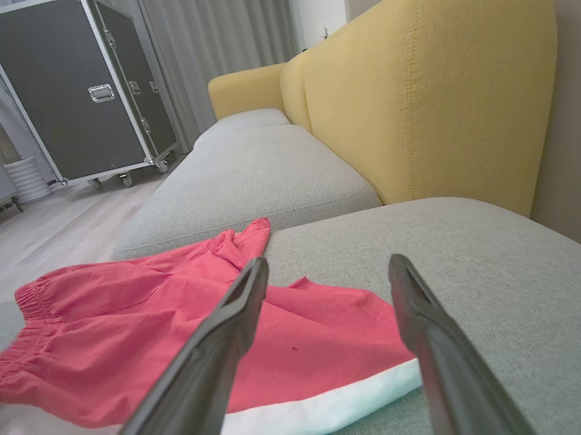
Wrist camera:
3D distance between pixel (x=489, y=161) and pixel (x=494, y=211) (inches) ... 8
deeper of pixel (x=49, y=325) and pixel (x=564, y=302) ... pixel (x=49, y=325)
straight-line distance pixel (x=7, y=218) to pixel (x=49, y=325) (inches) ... 118
